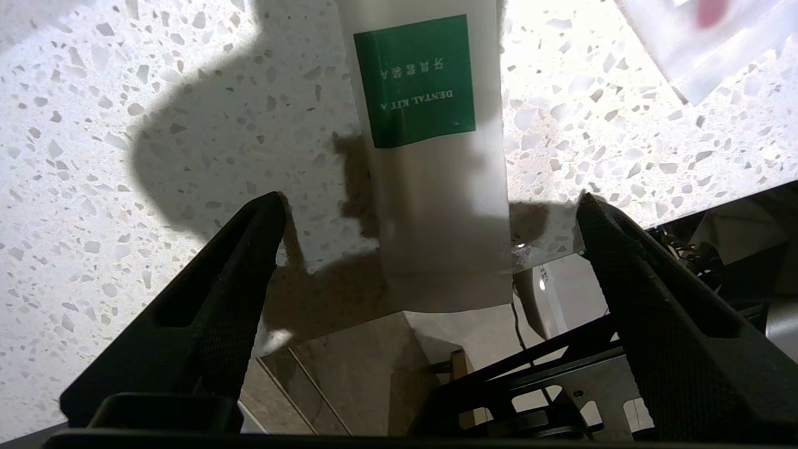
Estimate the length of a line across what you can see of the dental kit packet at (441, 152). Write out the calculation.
Actual size ≈ 3.8 cm
Endpoints: (369, 157), (503, 149)
Size in pixels = √((503 − 369)² + (157 − 149)²) = 134 px
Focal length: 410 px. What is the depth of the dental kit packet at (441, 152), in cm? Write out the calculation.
Depth = focal length × actual size / size in pixels = 410 × 3.8 / 134 = 11.6 cm
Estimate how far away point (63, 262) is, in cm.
13.9
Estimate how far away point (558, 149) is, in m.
0.118
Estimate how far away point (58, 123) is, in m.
0.118
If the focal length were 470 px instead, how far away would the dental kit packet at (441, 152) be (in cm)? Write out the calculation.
Depth = focal length × actual size / size in pixels = 470 × 3.8 / 134 = 13.3 cm
